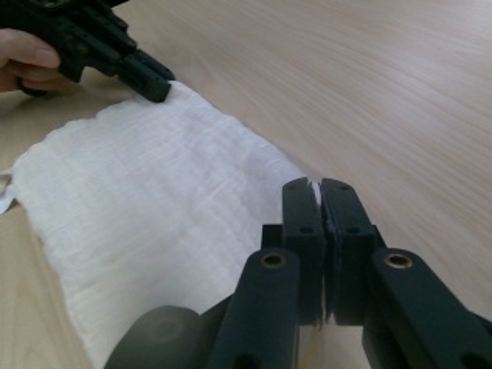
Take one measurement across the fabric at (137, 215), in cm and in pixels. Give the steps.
Actual span ≈ 15.2 cm
Edge pixels: (51, 265), (266, 142)
Span in pixels = √((266 − 51)² + (265 − 142)²) = 248 px
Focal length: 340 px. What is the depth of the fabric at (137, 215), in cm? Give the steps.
Depth = focal length × actual span / span in pixels = 340 × 15.2 / 248 = 20.8 cm
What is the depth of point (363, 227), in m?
0.077
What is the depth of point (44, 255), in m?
0.206
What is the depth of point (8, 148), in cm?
28.9
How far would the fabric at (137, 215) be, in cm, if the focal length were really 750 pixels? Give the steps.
Depth = focal length × actual span / span in pixels = 750 × 15.2 / 248 = 46.0 cm
